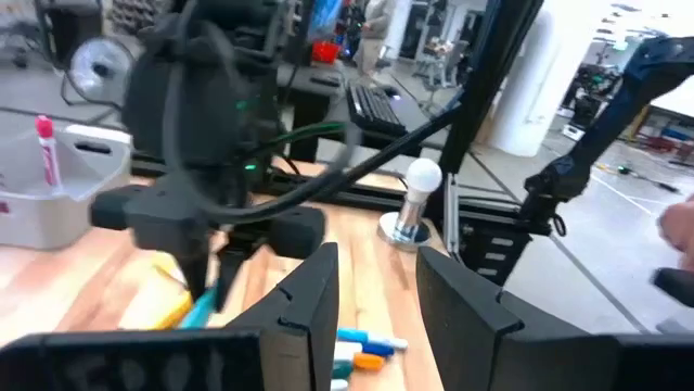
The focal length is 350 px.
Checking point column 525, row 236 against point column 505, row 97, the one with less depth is point column 525, row 236.
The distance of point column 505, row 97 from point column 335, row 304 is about 4392 millimeters.
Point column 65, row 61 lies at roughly 3429 millimeters from the camera.
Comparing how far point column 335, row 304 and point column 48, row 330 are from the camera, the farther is point column 48, row 330.
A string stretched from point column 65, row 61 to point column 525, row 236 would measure 4401 millimeters.
